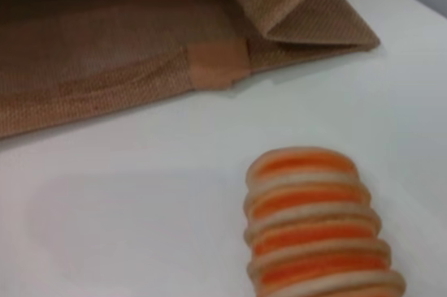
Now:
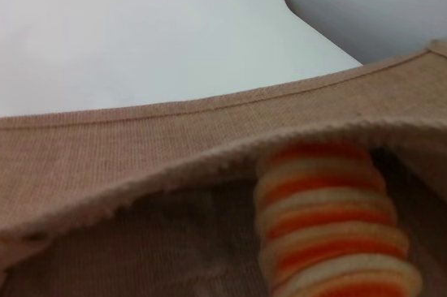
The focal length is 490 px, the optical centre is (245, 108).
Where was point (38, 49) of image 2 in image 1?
out of view
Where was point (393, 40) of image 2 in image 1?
out of view
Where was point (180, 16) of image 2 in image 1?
out of view
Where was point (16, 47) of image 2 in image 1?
out of view
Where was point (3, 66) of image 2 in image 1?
out of view
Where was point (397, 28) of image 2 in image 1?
out of view
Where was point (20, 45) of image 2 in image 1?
out of view
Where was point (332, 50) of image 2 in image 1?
out of view
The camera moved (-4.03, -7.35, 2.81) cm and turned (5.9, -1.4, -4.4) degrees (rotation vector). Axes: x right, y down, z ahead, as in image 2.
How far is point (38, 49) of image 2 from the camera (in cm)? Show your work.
Same point in image 1: out of view, so can't triangulate
Depth ≈ 39.1 cm
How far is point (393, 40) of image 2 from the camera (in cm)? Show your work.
Same point in image 1: out of view, so can't triangulate
Depth ≈ 40.9 cm
